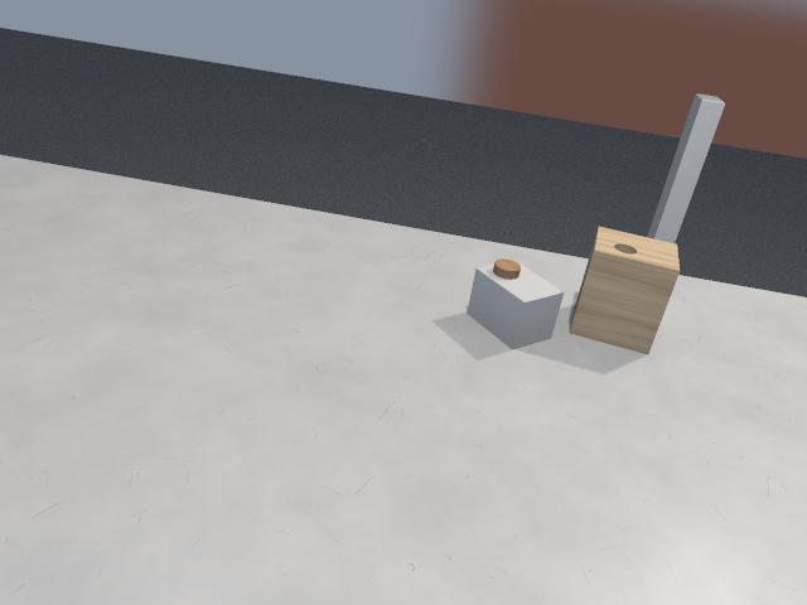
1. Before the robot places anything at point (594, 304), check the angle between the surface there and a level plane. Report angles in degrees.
90
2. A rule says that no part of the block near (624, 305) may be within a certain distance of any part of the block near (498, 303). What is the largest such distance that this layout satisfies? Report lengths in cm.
2
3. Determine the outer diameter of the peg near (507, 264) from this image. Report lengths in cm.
2
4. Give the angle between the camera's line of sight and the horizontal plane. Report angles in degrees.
30
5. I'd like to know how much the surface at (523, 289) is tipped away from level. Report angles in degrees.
0
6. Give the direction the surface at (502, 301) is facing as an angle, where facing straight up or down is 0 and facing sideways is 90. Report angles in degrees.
90
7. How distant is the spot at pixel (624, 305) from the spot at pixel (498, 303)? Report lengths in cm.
10
